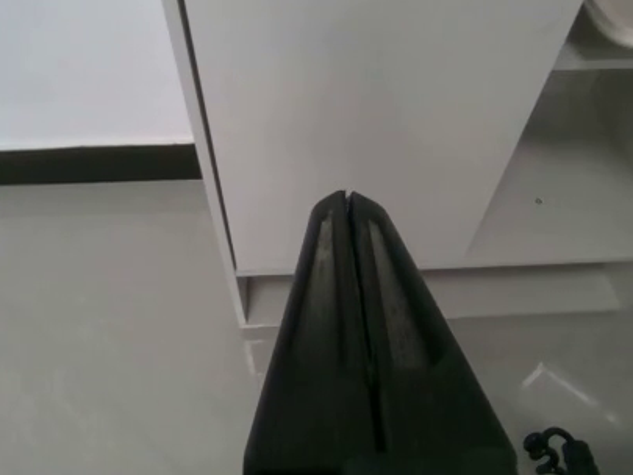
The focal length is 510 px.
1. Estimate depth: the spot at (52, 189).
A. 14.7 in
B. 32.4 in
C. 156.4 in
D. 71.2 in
B
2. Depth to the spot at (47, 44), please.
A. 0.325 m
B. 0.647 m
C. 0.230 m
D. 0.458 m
B
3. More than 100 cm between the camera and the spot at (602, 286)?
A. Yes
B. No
B
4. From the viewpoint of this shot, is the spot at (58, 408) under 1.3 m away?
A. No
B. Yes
B
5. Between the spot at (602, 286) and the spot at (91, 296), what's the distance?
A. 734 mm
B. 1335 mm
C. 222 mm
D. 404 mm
A
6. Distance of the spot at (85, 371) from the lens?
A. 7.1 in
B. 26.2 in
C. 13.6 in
B
